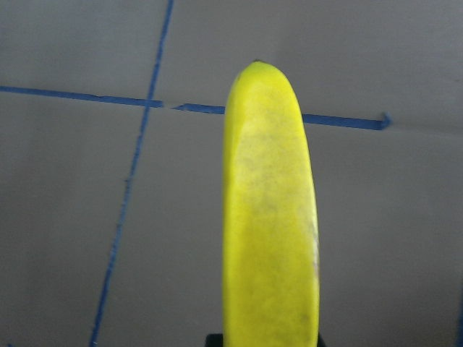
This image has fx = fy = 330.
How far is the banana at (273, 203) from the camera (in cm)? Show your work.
Physical span ≈ 3.2 cm
Opposite edges: (223, 203), (315, 203)
Apparent span = 315 − 223 = 92 px
Distance from the camera = focal length × physical span / apparent span = 330 × 3.2 / 92 = 11.5 cm
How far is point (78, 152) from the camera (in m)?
0.530
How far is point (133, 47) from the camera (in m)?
0.515
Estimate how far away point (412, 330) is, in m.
0.305
